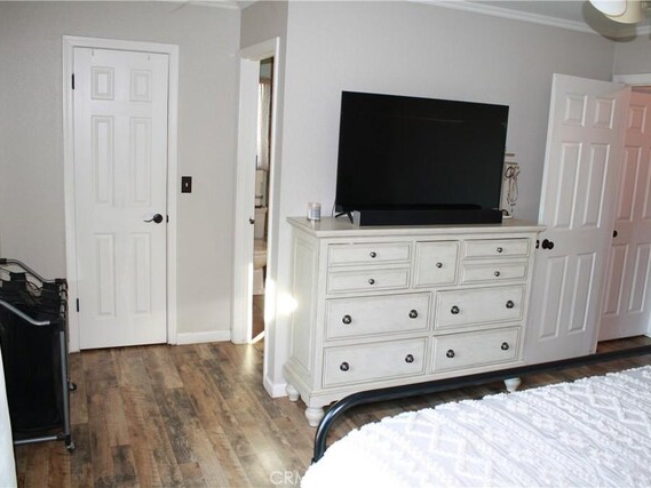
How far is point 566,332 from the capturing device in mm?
4250

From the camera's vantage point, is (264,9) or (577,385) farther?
(264,9)

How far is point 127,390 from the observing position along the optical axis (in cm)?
359

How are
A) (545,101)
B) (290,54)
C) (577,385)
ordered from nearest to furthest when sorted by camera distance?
(577,385) → (290,54) → (545,101)

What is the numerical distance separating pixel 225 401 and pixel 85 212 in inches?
62.1

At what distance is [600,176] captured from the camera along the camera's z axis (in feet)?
13.5

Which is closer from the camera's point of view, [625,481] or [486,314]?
[625,481]

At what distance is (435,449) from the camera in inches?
64.0

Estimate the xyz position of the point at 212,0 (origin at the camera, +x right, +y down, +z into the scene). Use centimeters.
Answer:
(-74, -159, 396)

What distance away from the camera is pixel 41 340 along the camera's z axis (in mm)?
2927

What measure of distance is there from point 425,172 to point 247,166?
1.33m

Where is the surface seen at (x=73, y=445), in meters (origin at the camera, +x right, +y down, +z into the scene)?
(-1.21, 0.97, 2.93)

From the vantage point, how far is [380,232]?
124 inches

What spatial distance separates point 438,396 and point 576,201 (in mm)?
1614

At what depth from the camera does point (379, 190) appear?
3435 millimetres

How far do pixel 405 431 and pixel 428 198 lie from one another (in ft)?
6.79

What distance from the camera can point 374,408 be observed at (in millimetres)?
3445

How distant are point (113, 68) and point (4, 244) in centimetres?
130

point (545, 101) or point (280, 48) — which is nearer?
point (280, 48)

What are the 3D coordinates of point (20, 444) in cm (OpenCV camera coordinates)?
(-144, 94, 288)

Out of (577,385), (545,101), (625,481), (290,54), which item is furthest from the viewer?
(545,101)

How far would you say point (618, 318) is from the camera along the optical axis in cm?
486

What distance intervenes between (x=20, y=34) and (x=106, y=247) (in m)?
1.39
